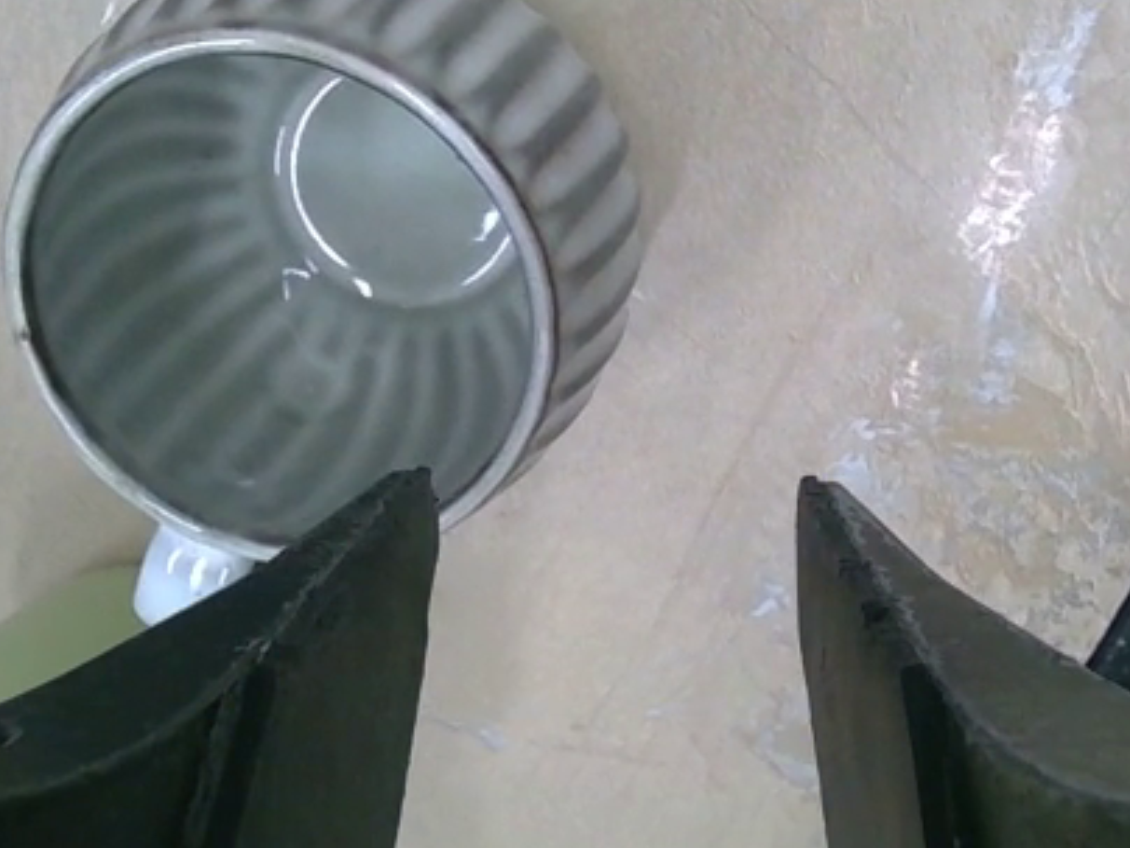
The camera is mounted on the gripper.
A grasp on the grey ribbed cup at [325, 250] requires a jaw opening of about 101 millimeters.
As far as I can tell, the grey ribbed cup at [325, 250] is 254 millimeters from the camera.
